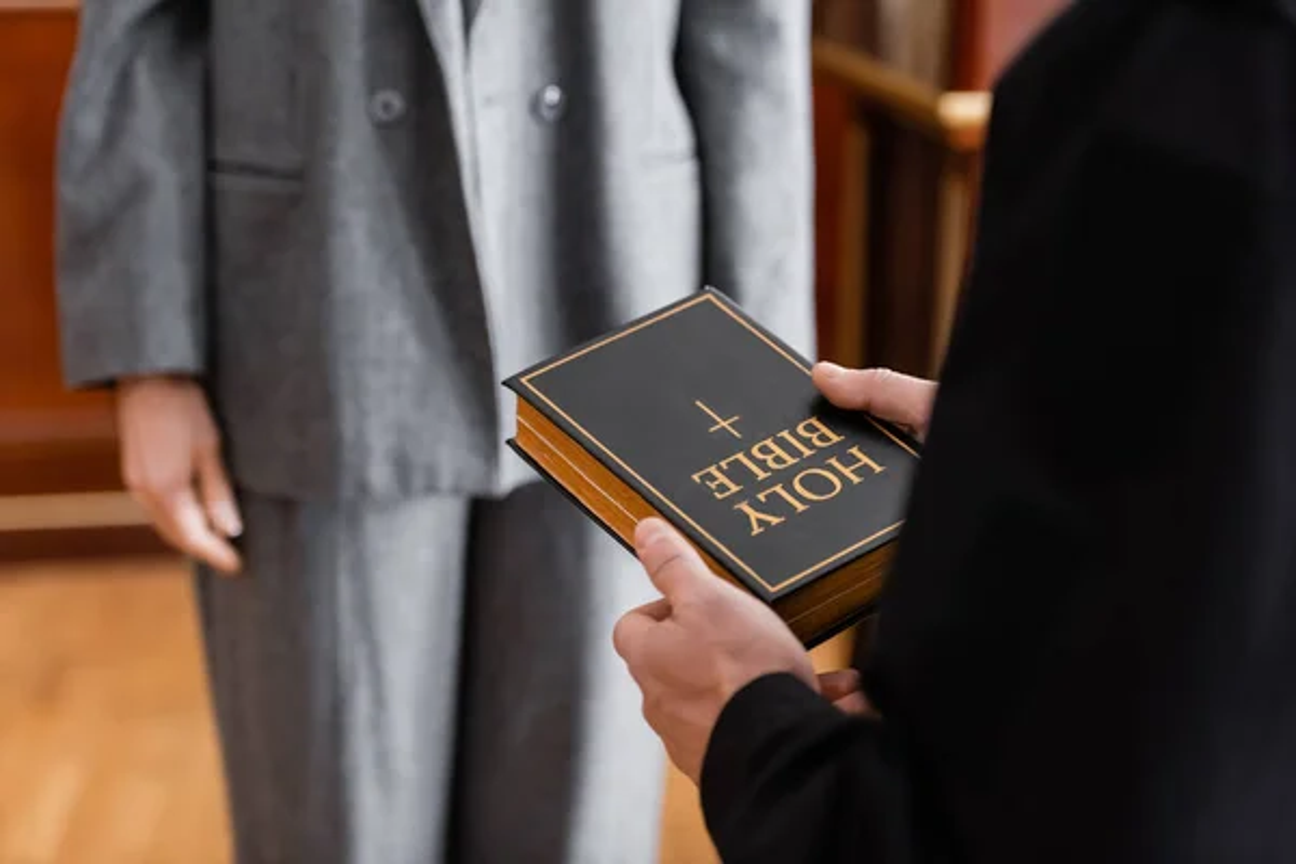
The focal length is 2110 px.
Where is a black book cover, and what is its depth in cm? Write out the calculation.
Location: (731, 441)
Edge pixels: (571, 351), (895, 536)
Size in pixels = sqrt((895 - 571)^2 + (536 - 351)^2) = 373 px
Physical size: about 19.0 cm
Depth = focal length * physical size / size in pixels = 2110 * 19.0 / 373 = 107.5 cm
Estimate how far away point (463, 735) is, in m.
1.573
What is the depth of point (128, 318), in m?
1.341
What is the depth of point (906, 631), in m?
0.851
